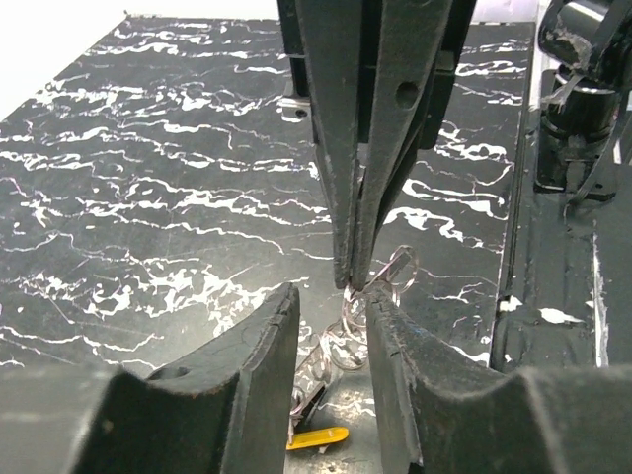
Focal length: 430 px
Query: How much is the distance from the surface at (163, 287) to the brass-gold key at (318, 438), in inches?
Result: 7.9 in
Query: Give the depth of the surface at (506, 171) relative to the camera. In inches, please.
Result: 16.4 in
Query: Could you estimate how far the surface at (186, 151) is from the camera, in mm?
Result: 521 mm
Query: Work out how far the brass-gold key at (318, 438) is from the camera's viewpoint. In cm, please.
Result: 28.6 cm
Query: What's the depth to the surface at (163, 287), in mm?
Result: 397 mm
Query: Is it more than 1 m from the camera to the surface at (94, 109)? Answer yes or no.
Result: No
